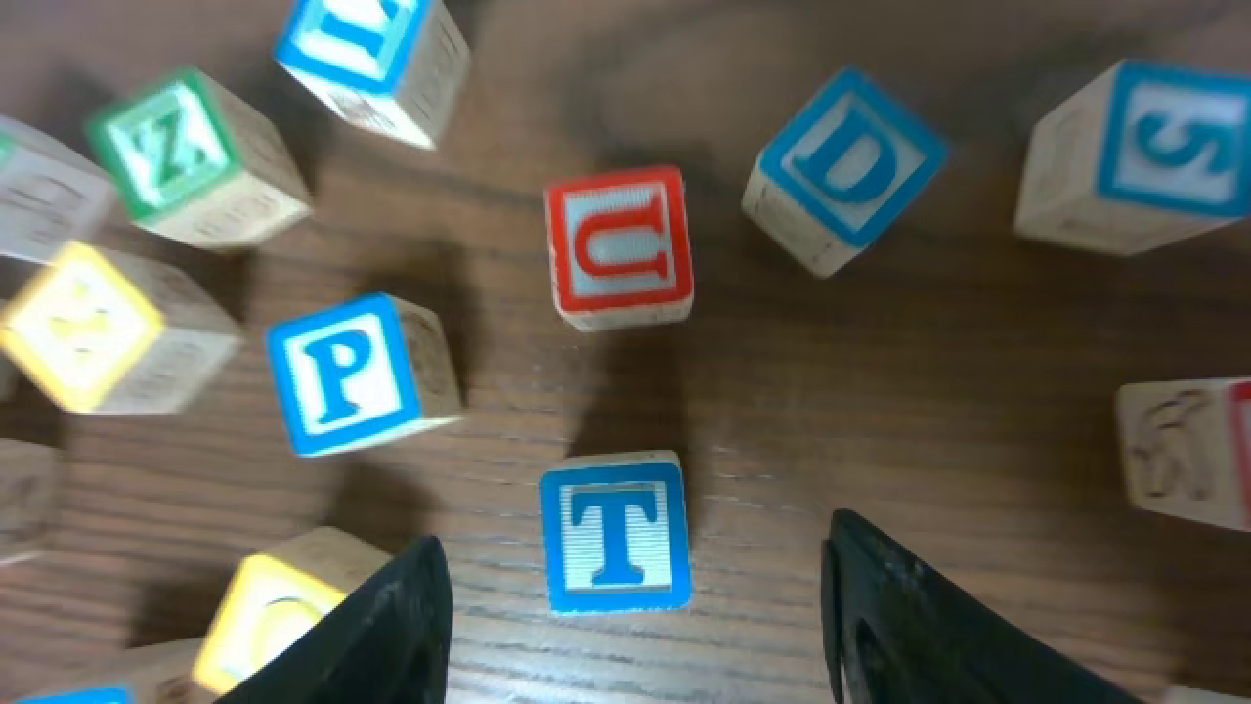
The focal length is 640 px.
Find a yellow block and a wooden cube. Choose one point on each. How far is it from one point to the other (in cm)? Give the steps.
Yellow block: at (81, 321), depth ≈ 14.4 cm
Wooden cube: at (192, 153), depth ≈ 14.7 cm
Difference in the image plane ≈ 4.6 cm
Depth difference = 14.7 − 14.4 = 0.3 cm
Total distance = √(difference in the image plane² + depth difference²) = √(4.6² + 0.3²) = 4.6 cm
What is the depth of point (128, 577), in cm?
17.0
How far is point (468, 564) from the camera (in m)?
0.163
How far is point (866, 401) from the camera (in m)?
0.160
